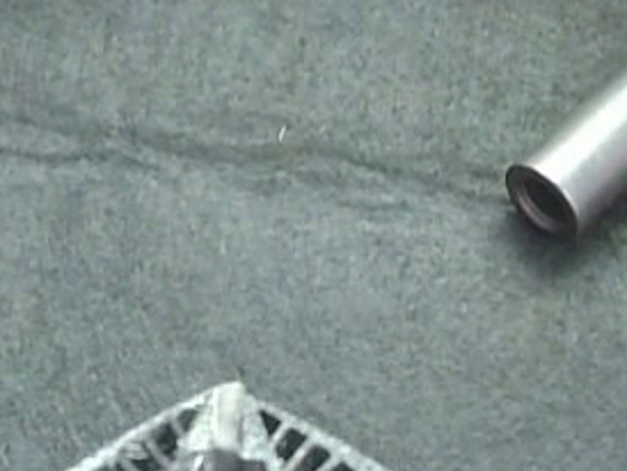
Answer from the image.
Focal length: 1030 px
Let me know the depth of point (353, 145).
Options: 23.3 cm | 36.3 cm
23.3 cm
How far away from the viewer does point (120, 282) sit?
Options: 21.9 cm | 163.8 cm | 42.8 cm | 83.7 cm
21.9 cm
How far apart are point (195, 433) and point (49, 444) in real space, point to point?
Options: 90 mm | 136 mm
90 mm
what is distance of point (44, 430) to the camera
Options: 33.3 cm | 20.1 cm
20.1 cm
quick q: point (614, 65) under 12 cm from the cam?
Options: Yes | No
No
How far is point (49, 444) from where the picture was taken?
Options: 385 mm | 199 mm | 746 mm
199 mm
